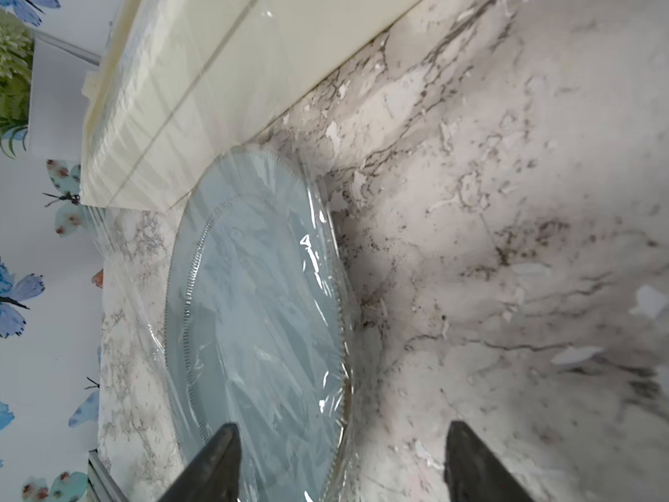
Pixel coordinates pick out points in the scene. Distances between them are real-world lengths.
spatial distance the point at (560, 42) to the point at (254, 415):
210 mm.
viewer distance to the point at (254, 415):
192 mm.
closer to viewer the point at (8, 39) vs the point at (560, 42):
The point at (560, 42).
straight-line distance the point at (574, 180) to the point at (455, 274):
44 mm.
deeper of the point at (574, 180) and the point at (455, 274):
The point at (455, 274).
viewer distance to the point at (550, 92):
102 mm.
the point at (662, 222) depth (from camera):
82 mm.
real distance the point at (662, 222) to the point at (550, 92):
46 mm.
